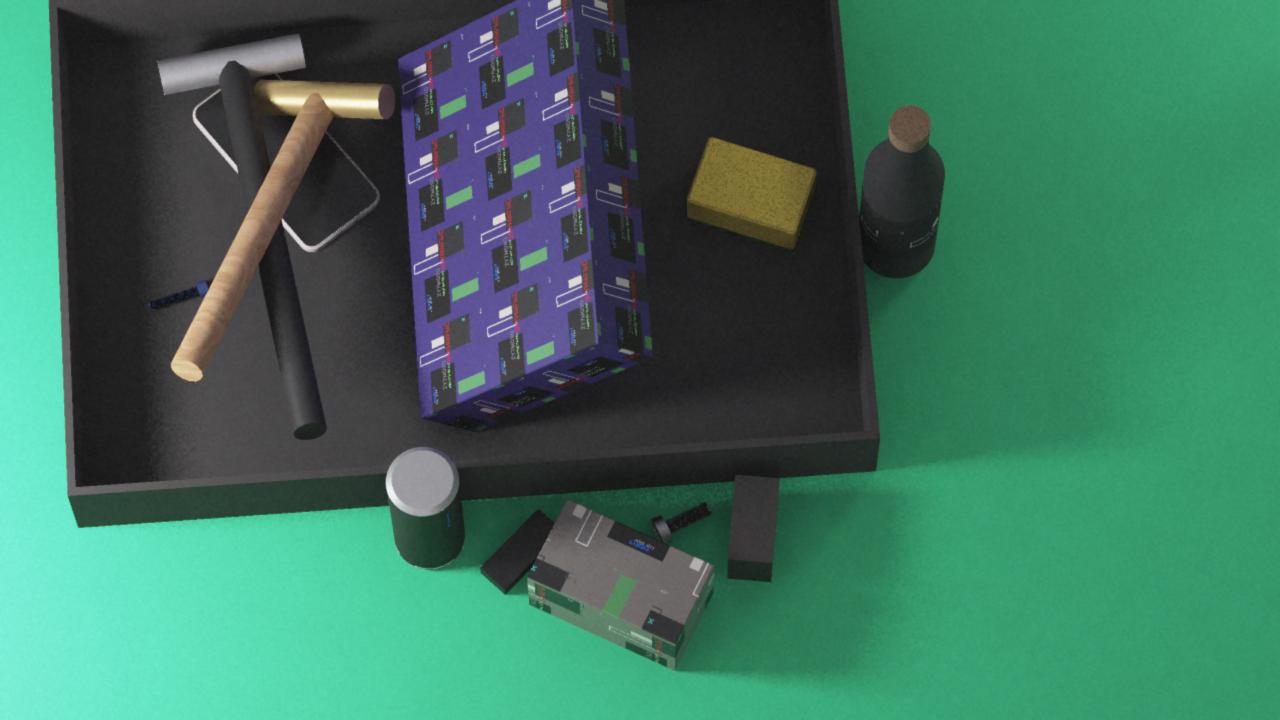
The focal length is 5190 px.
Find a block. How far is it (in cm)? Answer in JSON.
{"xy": [518, 553], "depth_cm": 386.1}
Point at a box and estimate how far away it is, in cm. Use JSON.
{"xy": [523, 209], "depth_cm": 383.1}
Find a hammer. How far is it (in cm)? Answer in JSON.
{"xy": [274, 198], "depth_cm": 388.1}
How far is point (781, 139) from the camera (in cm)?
398.7
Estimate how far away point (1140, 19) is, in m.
4.025
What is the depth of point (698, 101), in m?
3.999
